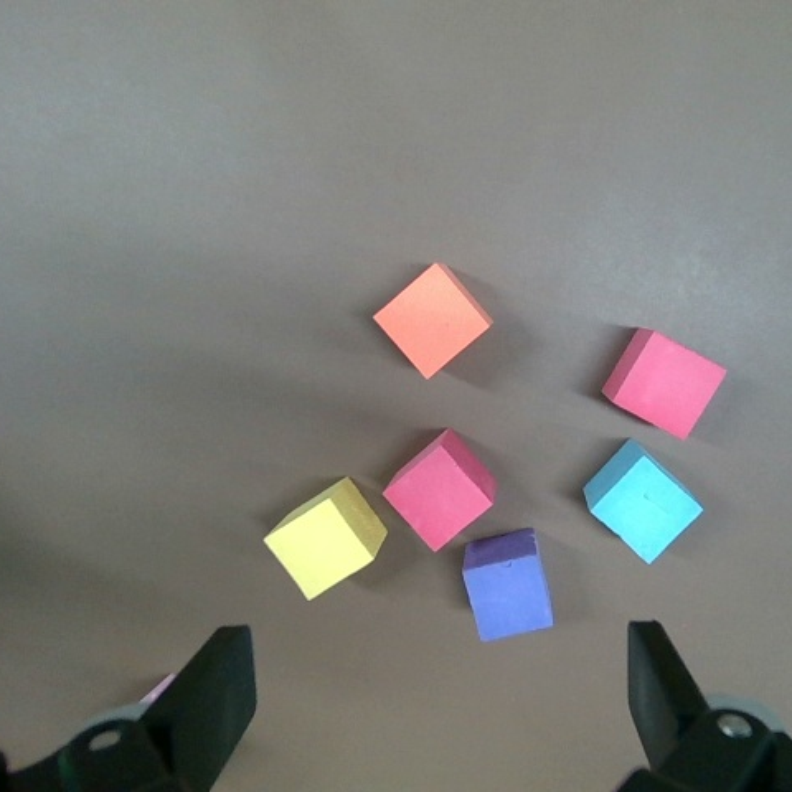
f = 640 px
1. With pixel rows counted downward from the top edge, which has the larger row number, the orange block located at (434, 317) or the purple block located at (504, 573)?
The purple block.
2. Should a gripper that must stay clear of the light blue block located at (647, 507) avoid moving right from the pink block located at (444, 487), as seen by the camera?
Yes.
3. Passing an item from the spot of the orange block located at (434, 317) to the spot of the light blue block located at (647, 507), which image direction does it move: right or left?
Right.
